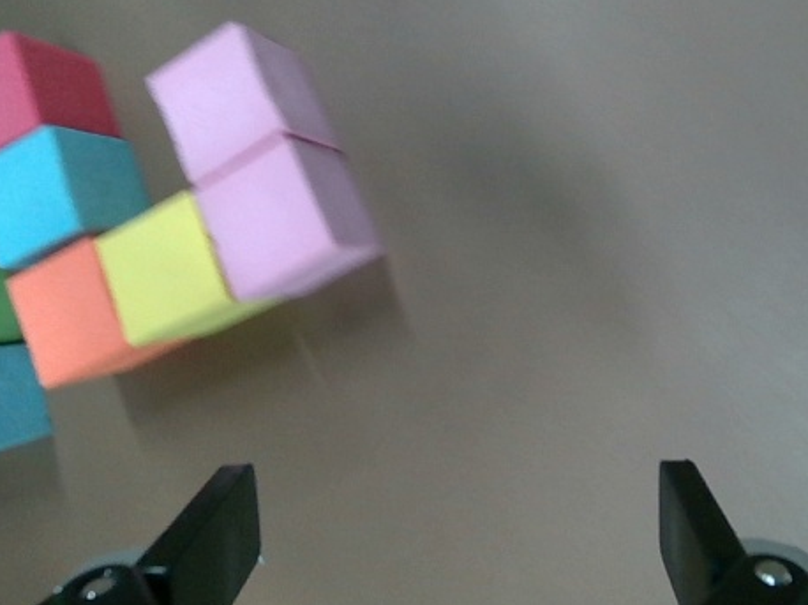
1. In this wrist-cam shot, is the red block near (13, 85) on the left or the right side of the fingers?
left
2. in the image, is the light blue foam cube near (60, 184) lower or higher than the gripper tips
higher
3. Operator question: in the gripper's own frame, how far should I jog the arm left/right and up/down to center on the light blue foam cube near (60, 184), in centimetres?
left by 22.2 centimetres / up by 5.6 centimetres
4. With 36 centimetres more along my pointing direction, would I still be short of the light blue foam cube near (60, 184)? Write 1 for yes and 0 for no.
0
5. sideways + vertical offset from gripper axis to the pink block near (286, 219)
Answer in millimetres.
left by 90 millimetres / up by 42 millimetres
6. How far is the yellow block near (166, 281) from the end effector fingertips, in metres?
0.235 metres
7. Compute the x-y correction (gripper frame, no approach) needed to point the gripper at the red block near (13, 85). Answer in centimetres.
left by 25.4 centimetres / up by 10.9 centimetres
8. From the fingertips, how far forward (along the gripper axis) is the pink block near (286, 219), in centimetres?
16.4 centimetres
